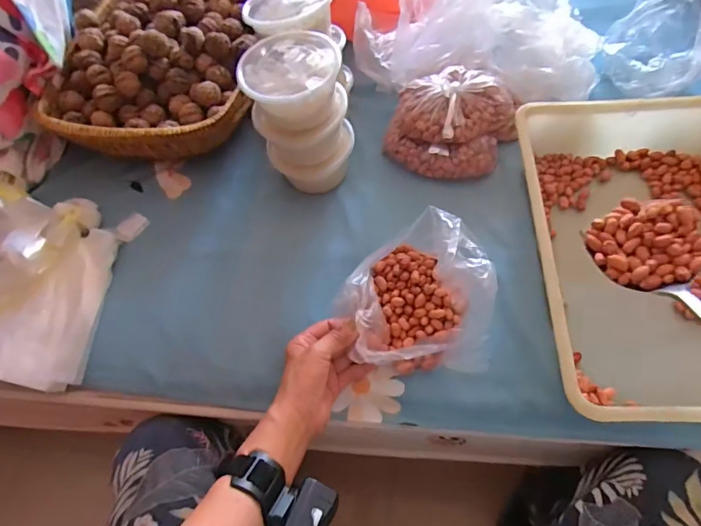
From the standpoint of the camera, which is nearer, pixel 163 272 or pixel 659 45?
pixel 163 272

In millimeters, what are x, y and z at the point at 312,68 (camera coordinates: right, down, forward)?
(-45, -230, 549)

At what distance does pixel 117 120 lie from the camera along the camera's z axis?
69.2cm

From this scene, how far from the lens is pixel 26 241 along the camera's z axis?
1.988ft

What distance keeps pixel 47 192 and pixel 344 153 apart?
450mm

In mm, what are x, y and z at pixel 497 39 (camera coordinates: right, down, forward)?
(212, -322, 659)

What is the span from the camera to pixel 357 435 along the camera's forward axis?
22.81 inches

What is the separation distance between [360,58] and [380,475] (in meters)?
1.305

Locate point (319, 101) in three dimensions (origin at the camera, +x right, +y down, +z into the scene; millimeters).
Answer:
(-35, -186, 532)

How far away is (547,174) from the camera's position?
592 millimetres

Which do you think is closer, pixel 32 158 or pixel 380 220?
pixel 380 220

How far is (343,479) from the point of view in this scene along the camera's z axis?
1521mm

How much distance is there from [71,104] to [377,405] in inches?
24.54

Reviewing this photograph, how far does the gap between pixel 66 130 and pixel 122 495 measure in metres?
0.479

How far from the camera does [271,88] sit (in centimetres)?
52.6

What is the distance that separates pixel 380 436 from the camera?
576mm

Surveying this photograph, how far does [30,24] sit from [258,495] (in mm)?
688

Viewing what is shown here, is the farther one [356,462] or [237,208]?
[356,462]

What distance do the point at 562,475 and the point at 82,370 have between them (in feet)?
2.172

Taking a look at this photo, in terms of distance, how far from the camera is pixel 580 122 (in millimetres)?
579

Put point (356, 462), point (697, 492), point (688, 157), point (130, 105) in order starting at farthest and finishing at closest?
1. point (356, 462)
2. point (130, 105)
3. point (688, 157)
4. point (697, 492)

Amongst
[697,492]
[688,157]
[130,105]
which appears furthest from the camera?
[130,105]

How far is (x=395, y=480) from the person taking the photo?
1516mm
